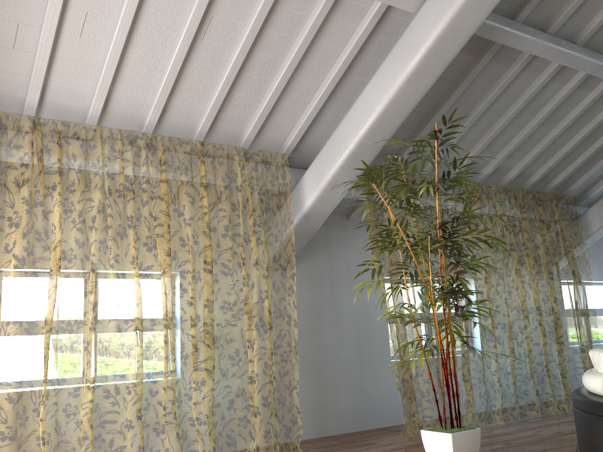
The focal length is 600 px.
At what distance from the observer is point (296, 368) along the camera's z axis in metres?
9.60

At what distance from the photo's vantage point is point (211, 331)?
1515 cm

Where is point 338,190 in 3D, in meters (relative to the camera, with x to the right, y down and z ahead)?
(0.32, -0.31, 5.23)

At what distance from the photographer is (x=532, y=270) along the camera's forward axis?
46.3 ft

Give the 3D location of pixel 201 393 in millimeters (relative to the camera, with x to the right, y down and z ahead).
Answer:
(-1664, 2778, 10029)

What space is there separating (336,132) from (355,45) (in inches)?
28.7

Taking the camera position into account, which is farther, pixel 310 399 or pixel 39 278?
pixel 39 278

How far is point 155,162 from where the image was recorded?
10.8 meters

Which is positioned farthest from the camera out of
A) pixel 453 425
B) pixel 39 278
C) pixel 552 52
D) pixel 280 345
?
pixel 39 278

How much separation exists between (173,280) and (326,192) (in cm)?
643

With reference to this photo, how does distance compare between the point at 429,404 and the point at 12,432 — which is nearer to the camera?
the point at 429,404

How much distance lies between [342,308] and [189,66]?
3.13m

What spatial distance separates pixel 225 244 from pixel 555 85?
6.53 metres

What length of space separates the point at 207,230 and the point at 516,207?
30.4ft

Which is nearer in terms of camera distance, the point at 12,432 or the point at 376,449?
the point at 376,449

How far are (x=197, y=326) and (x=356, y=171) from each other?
6.16 meters

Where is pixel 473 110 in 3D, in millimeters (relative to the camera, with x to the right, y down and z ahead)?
(1661, -1116, 5789)

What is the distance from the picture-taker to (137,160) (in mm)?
11059

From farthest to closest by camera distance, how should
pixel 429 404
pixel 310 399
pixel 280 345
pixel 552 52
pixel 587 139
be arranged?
pixel 280 345, pixel 429 404, pixel 587 139, pixel 310 399, pixel 552 52

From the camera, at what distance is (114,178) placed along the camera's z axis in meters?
11.3

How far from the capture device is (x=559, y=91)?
5.97 m

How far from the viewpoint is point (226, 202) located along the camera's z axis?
10994 millimetres

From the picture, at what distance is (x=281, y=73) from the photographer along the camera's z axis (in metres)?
4.65
